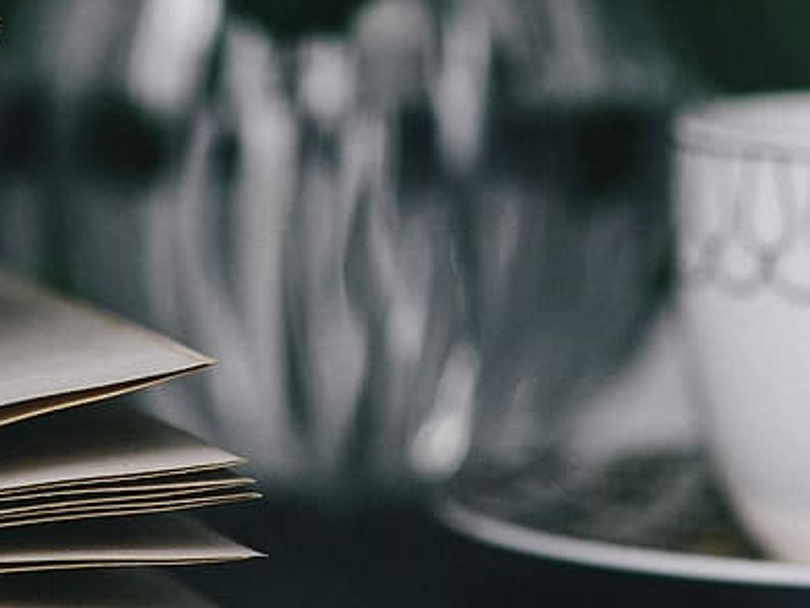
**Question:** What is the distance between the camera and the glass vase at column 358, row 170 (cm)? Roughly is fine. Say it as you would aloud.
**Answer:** sixty-seven centimetres

